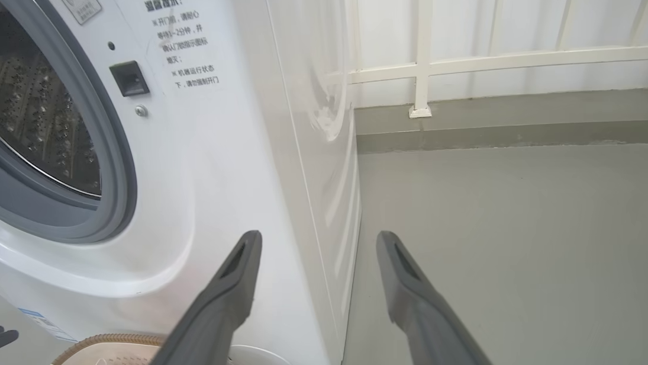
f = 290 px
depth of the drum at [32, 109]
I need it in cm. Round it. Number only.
53

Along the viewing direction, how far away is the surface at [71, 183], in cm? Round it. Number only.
43

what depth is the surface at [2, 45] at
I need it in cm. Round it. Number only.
48

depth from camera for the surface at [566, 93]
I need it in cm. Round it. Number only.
115

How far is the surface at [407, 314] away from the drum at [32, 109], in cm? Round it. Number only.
76

